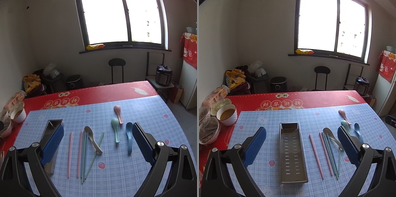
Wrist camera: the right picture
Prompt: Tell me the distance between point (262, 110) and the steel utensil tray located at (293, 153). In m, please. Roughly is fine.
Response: About 0.34 m.

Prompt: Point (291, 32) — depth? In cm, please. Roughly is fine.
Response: Looks like 104 cm.

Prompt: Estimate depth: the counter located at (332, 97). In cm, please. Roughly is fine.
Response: It's about 70 cm away.

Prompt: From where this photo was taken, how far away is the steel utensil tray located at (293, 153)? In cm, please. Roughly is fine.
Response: The depth is 34 cm.

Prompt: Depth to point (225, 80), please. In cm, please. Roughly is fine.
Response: It's roughly 83 cm from the lens.

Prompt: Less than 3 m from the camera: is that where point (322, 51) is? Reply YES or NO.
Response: YES

